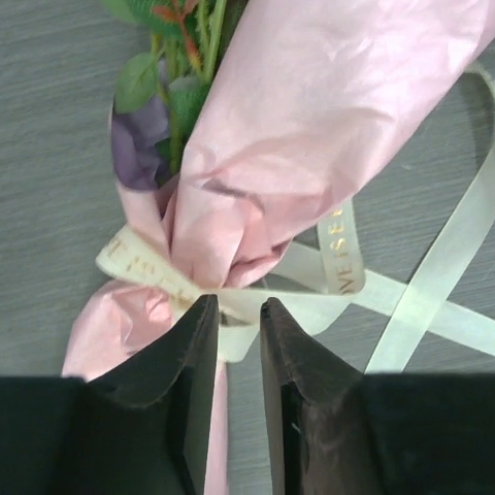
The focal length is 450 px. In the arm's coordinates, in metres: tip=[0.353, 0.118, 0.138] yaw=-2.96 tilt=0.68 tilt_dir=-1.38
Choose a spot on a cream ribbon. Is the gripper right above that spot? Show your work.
Cream ribbon: pixel (328, 270)
Going straight down, the gripper lands at: (239, 258)
Gap right in the image ≈ 0.053 m
Gap up in the image ≈ -0.016 m
Image right, in the arm's axes = (cos(yaw), sin(yaw)) = (cos(-2.96), sin(-2.96)) = (-0.984, -0.181)
Image up, in the arm's axes = (-sin(yaw), cos(yaw)) = (0.181, -0.984)
Move = gap right · image right + gap up · image up = 0.053 · (-0.984, -0.181) + (-0.016) · (0.181, -0.984) = (-0.055, 0.006) m
Goal = tip + move = (0.353, 0.118) + (-0.055, 0.006) = (0.298, 0.124) m
Distance to move = √((-0.055)² + 0.006²) = 0.055 m
Lined up (within 0.02 m)? 0.055 ≥ 0.02, so no
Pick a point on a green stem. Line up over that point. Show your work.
Green stem: pixel (209, 59)
Going straight down, the gripper lands at: (239, 258)
Gap right in the image ≈ -0.014 m
Gap up in the image ≈ 0.096 m
Image right, in the arm's axes = (cos(yaw), sin(yaw)) = (cos(-2.96), sin(-2.96)) = (-0.984, -0.181)
Image up, in the arm's axes = (-sin(yaw), cos(yaw)) = (0.181, -0.984)
Move = gap right · image right + gap up · image up = -0.014 · (-0.984, -0.181) + 0.096 · (0.181, -0.984) = (0.031, -0.092) m
Goal = tip + move = (0.353, 0.118) + (0.031, -0.092) = (0.384, 0.026) m
Distance to move = √(0.031² + (-0.092)²) = 0.097 m
Lined up before the move (within 0.02 m)? 0.097 ≥ 0.02, so no
